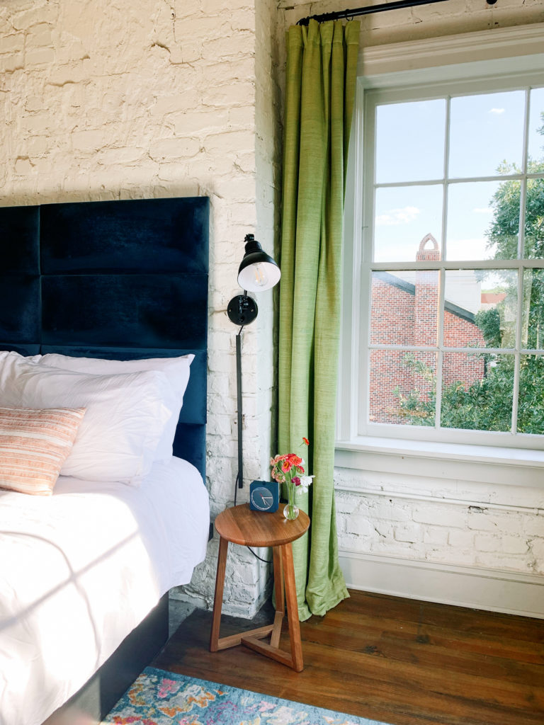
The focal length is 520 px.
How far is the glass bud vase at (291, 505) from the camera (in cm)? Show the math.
Opposite edges: (290, 482), (290, 520)
True size ≈ 15.3 cm
Size in the image = 520 - 482 = 38 px
Distance = focal length × true size / size in the image = 520 × 15.3 / 38 = 209.4 cm
